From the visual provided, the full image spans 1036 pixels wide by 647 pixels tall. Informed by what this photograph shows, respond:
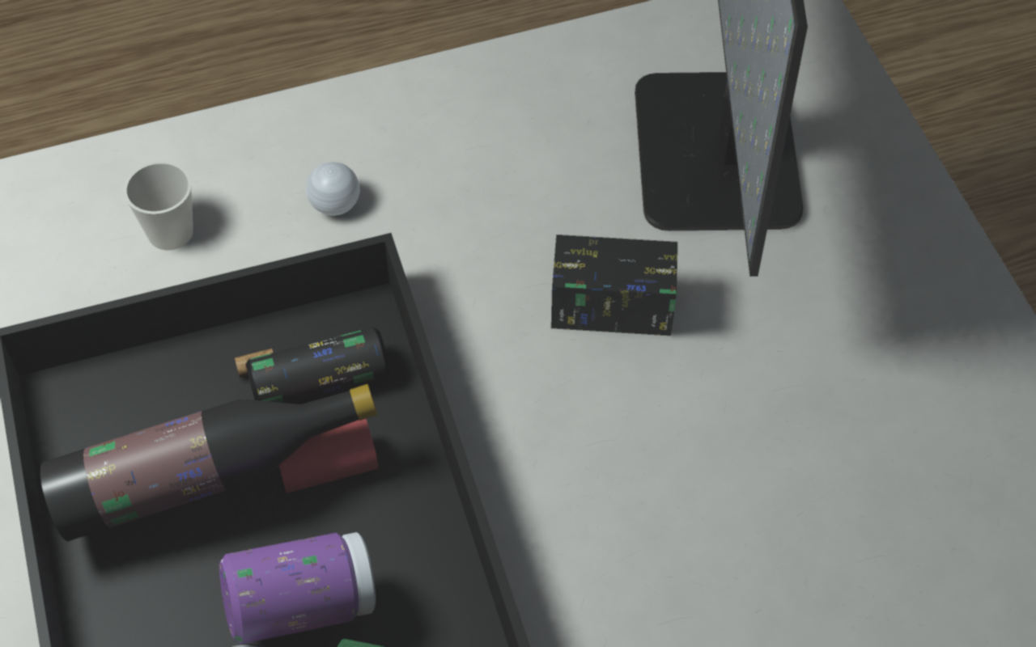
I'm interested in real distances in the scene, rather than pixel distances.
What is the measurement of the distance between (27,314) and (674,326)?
0.66 meters

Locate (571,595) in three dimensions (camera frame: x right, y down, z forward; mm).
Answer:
(49, 250, 1533)

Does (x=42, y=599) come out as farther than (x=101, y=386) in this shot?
No

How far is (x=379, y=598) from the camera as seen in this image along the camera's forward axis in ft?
5.02

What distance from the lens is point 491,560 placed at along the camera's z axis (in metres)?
1.47

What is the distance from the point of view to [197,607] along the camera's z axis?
152.4 cm

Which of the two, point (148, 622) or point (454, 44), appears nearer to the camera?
point (148, 622)

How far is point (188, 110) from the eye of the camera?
268.5 cm

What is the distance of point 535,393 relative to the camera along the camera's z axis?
1.66 metres

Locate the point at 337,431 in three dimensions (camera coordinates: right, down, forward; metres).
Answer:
(-0.169, 0.102, 1.572)

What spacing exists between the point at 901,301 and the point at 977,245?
0.375ft

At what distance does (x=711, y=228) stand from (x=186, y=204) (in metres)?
0.55

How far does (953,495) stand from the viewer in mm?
1591

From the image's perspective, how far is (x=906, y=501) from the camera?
158.8 centimetres

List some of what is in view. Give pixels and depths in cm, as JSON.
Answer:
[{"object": "can", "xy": [319, 368], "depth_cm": 161.2}, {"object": "bottle", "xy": [186, 459], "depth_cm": 149.0}]

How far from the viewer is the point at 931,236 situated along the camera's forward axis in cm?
176.4

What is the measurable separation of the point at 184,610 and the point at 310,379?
248 mm

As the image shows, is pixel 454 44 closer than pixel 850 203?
No
